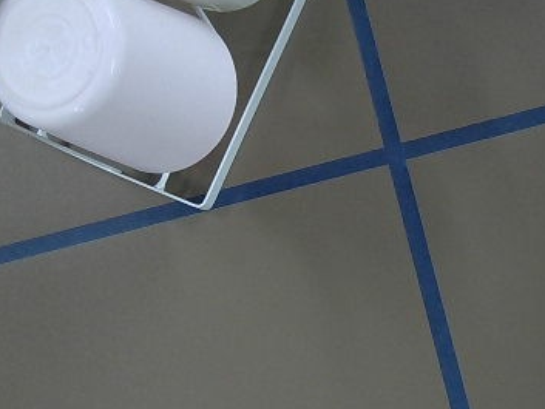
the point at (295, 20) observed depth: 42 cm
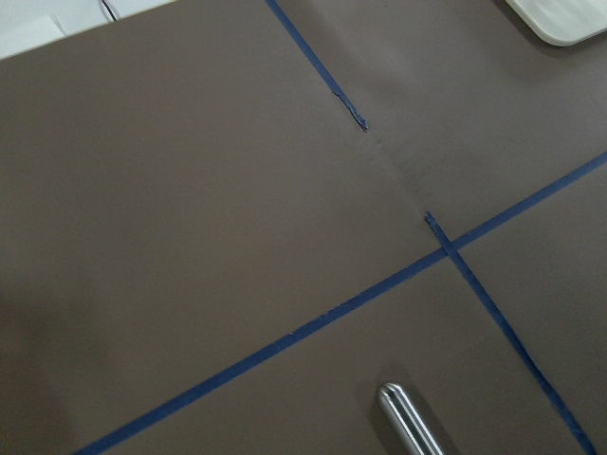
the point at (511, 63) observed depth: 51 cm
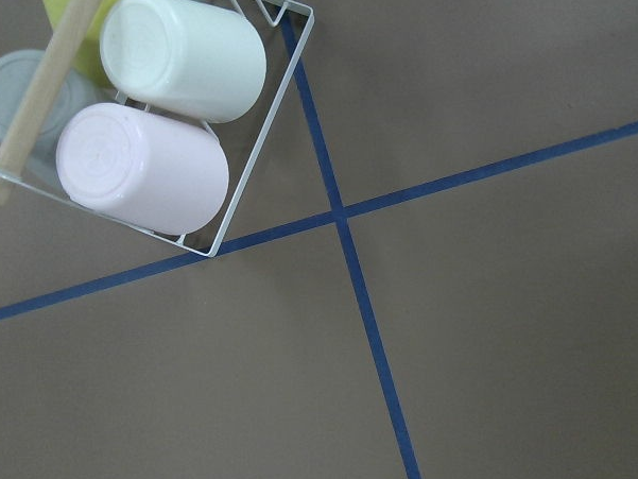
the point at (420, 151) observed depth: 41 cm
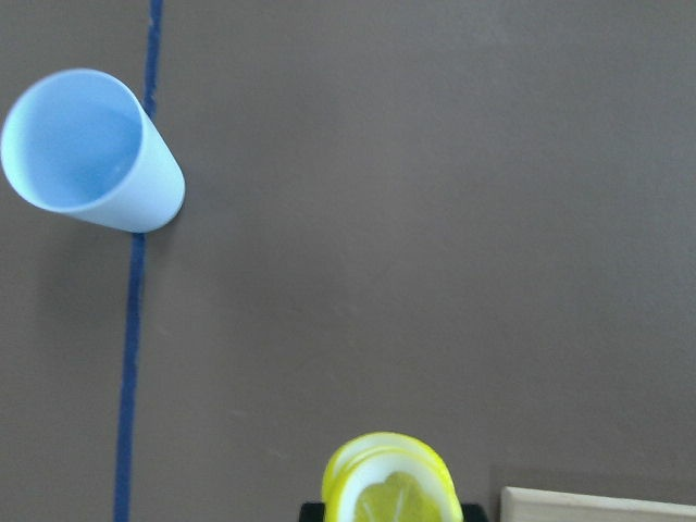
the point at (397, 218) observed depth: 33 cm
